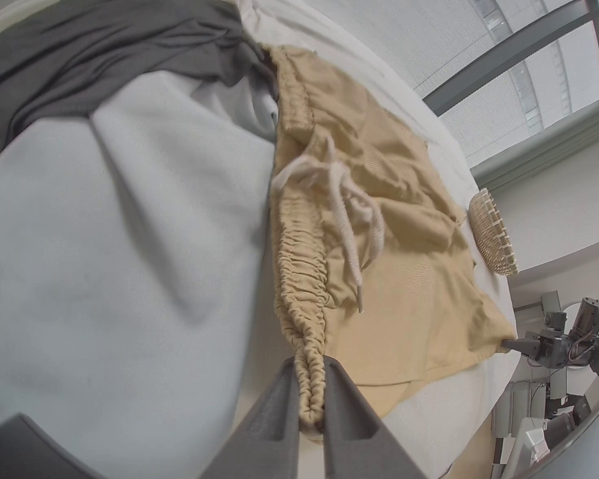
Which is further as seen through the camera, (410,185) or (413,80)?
(413,80)

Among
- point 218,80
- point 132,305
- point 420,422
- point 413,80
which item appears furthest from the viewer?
point 413,80

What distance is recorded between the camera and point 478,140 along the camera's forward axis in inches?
47.41

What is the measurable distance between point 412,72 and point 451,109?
36.0 cm

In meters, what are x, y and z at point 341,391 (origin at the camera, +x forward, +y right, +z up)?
(0.063, 0.015, -0.054)

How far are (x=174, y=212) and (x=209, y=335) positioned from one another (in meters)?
0.06

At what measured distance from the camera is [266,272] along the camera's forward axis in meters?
0.13

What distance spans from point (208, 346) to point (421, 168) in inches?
12.29

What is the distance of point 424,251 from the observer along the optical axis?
234 millimetres

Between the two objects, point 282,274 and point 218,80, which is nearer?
point 282,274

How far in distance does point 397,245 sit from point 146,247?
0.684 ft

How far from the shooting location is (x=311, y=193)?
0.439ft

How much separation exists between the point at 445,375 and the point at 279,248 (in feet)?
0.86

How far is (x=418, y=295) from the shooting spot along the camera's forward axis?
0.20 metres

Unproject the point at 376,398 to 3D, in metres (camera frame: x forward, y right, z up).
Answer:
(0.130, 0.058, -0.122)

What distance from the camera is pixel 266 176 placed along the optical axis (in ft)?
0.47

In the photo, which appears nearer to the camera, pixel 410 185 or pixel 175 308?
pixel 175 308

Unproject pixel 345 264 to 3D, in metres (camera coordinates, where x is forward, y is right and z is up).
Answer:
(0.125, 0.028, -0.015)

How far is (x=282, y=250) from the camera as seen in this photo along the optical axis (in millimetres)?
108

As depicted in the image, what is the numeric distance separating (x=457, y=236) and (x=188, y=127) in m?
0.39

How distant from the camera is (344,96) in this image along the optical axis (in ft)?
0.69

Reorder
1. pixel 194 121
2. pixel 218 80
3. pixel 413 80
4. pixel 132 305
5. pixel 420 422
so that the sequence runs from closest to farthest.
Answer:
pixel 132 305
pixel 194 121
pixel 218 80
pixel 420 422
pixel 413 80

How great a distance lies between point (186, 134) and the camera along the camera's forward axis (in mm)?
101
